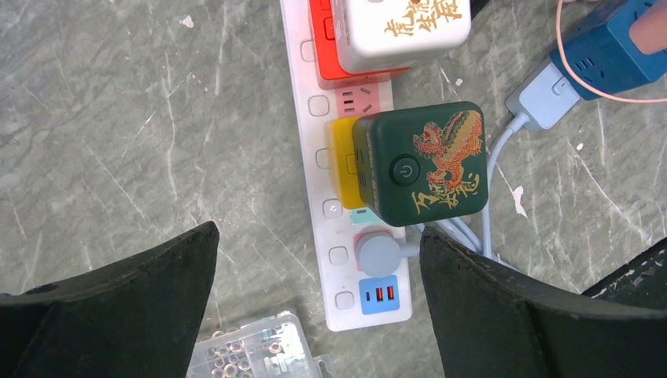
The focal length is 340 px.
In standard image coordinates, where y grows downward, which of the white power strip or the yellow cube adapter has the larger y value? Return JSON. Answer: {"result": "the white power strip"}
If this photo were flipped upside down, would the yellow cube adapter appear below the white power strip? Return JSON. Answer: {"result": "yes"}
